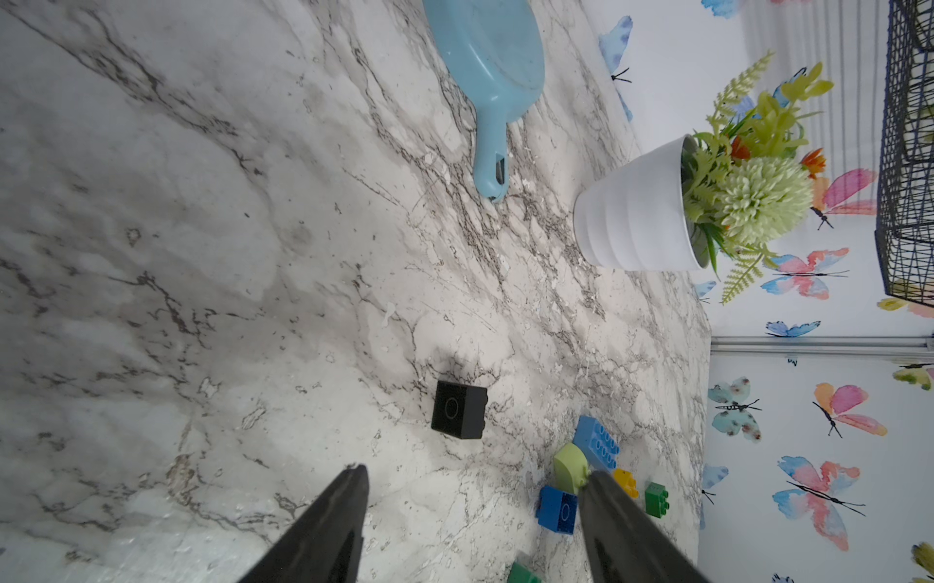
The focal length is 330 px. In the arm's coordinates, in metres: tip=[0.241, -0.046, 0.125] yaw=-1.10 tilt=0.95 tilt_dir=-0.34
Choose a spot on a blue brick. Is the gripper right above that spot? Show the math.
Blue brick: at (595, 442)
Spot straight below the gripper: (316, 417)
Offset right in the image ≈ 0.277 m
Offset up in the image ≈ -0.061 m
Image right, in the arm's axes = (cos(yaw), sin(yaw)) = (cos(-1.10), sin(-1.10)) = (0.454, -0.891)
Image up, in the arm's axes = (-sin(yaw), cos(yaw)) = (0.891, 0.454)
Move = offset right × image right + offset up × image up = 0.277 × (0.454, -0.891) + (-0.061) × (0.891, 0.454) = (0.071, -0.275) m
New position = tip + move = (0.241, -0.046) + (0.071, -0.275) = (0.312, -0.321) m
Length of the move = √(0.071² + (-0.275)²) = 0.284 m
Lined up (within 0.02 m)? 0.284 ≥ 0.02, so no
